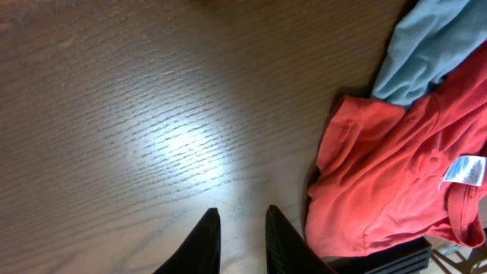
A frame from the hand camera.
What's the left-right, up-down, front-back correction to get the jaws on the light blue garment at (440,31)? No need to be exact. 15 cm to the right; 7 cm up; 13 cm forward
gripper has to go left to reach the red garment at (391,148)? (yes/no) no
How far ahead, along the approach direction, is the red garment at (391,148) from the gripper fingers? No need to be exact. about 11 cm
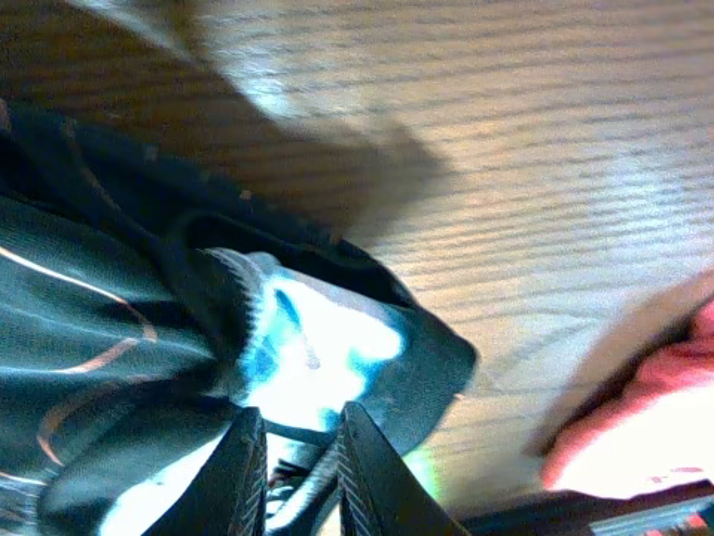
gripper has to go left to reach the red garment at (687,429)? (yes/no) no
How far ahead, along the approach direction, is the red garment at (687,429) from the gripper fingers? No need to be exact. about 10 cm
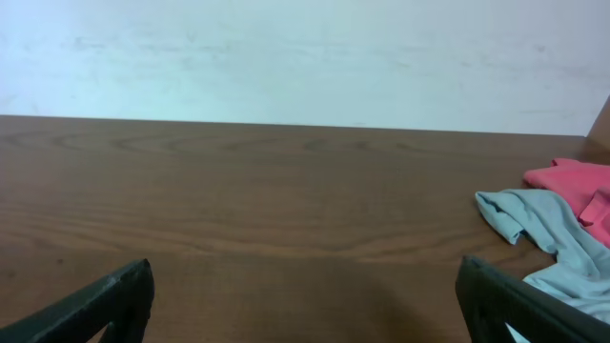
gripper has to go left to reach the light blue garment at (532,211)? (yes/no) no
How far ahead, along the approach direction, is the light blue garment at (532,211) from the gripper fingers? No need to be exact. about 23 cm
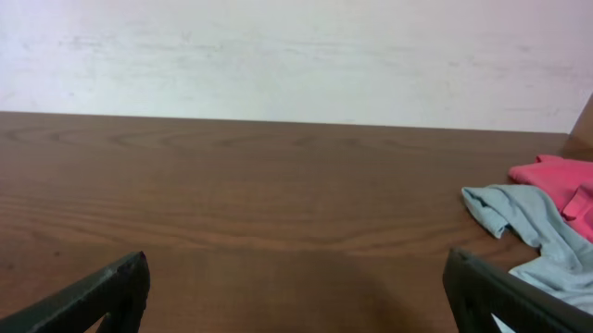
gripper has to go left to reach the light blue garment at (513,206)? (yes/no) no
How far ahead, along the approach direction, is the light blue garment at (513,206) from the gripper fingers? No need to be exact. about 23 cm
